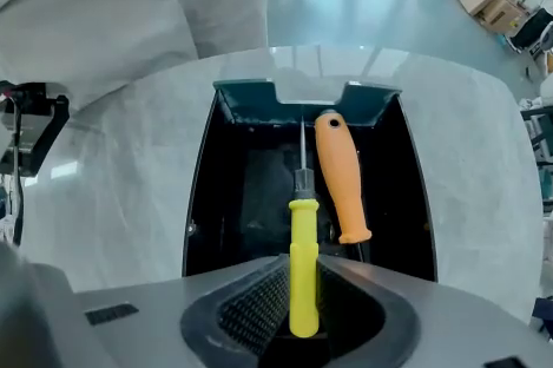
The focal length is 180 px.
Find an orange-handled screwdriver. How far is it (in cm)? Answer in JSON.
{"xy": [337, 153], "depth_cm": 12.1}
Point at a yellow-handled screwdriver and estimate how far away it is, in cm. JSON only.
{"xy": [303, 250], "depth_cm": 11.1}
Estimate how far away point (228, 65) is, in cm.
15.8
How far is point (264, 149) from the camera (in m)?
0.146
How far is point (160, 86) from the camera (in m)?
0.150
